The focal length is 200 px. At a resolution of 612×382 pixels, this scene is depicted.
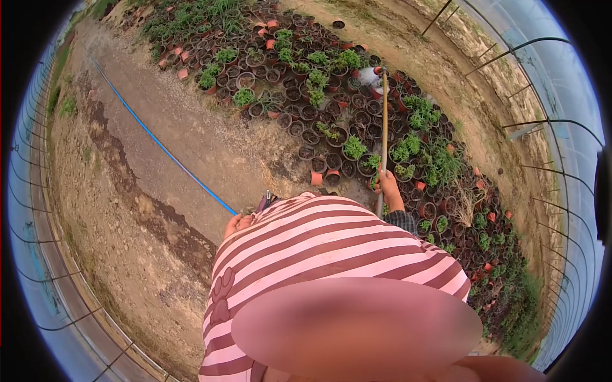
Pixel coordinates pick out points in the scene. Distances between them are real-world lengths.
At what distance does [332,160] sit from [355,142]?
0.741 feet

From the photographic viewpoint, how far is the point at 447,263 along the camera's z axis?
0.190m

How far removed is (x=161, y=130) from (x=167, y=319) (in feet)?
7.023

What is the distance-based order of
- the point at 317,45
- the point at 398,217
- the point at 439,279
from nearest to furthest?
the point at 439,279, the point at 398,217, the point at 317,45

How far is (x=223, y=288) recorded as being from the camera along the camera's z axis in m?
0.216

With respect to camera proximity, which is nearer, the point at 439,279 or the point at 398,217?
the point at 439,279

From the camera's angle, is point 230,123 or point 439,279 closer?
point 439,279

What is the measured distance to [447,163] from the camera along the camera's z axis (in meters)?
1.423

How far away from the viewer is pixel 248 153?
1.421m

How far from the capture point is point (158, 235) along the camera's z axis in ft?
4.729

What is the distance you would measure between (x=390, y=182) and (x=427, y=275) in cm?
46.6

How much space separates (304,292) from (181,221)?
67.06 inches

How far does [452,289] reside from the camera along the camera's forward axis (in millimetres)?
157

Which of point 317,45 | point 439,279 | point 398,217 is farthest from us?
point 317,45

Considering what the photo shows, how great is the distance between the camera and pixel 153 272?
1.475m

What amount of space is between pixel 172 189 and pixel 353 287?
175.8 cm

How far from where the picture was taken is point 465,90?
1521 mm

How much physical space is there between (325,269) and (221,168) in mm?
1434

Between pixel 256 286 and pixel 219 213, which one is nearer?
pixel 256 286

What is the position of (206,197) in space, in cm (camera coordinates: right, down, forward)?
(-82.0, 0.7, 141.5)

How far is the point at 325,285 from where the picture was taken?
0.177 metres

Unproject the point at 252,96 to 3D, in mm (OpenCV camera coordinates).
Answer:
(-417, -736, 1270)

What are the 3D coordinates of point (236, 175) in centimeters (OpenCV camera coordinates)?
(-54.5, -15.5, 140.3)
